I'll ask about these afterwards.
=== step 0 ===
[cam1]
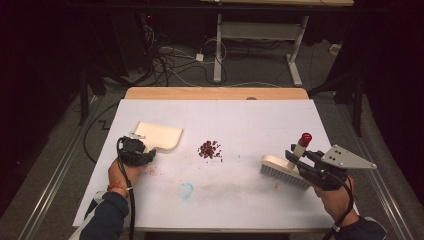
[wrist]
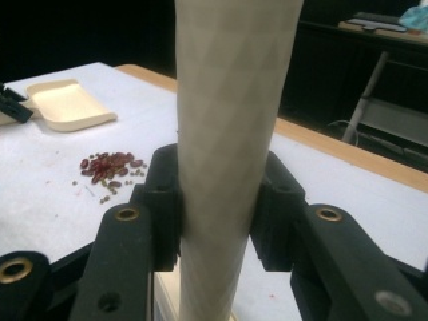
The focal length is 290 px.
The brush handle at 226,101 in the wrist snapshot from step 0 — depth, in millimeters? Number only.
63
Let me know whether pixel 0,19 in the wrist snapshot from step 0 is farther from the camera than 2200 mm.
No.
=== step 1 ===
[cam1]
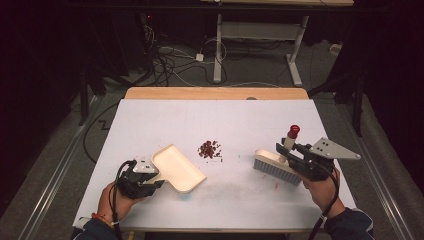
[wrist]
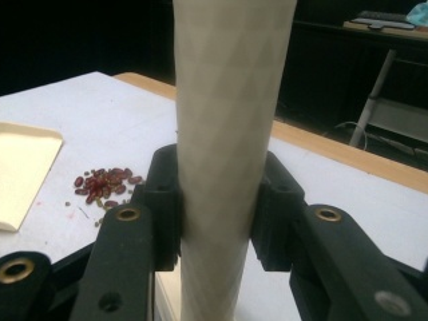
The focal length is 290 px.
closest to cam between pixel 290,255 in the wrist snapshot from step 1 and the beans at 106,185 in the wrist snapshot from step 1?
pixel 290,255 in the wrist snapshot from step 1
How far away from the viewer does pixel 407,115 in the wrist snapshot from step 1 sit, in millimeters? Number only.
1464
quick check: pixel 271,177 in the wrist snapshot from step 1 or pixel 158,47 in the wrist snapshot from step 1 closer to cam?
pixel 271,177 in the wrist snapshot from step 1
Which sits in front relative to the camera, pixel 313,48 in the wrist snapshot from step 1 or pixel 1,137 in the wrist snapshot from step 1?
pixel 1,137 in the wrist snapshot from step 1
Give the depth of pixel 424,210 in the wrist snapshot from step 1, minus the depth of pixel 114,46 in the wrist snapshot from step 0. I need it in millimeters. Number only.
-1005
